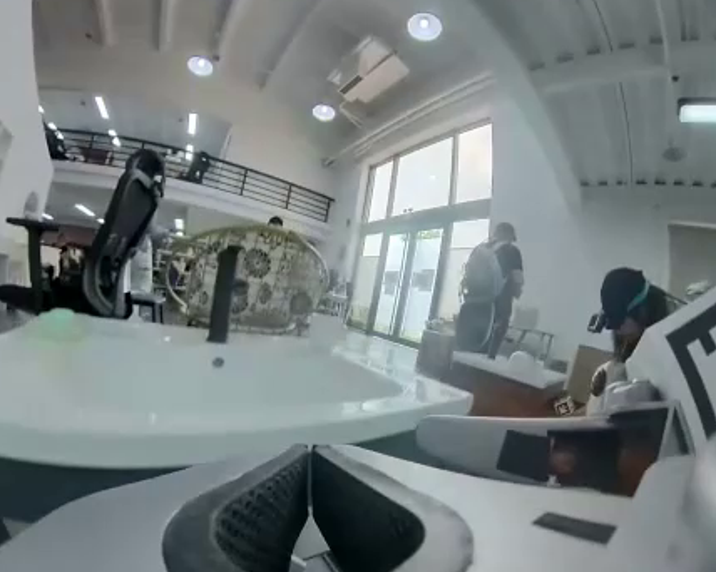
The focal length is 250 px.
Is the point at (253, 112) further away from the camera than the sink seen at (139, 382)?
Yes
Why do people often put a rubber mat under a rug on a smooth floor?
It keeps the rug from slipping when someone steps on it.
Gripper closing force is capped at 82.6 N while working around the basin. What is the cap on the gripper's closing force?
82.6 N
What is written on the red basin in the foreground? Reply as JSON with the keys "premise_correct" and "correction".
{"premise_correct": false, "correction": "The basin is white, not red, and no writing is visible on it."}
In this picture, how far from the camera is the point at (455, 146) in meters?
4.71 m
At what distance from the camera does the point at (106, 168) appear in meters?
3.55 m
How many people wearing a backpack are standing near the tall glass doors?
There is one person with a backpack near the doors.
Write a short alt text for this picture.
Gripper's view of a bright, high-ceilinged workspace
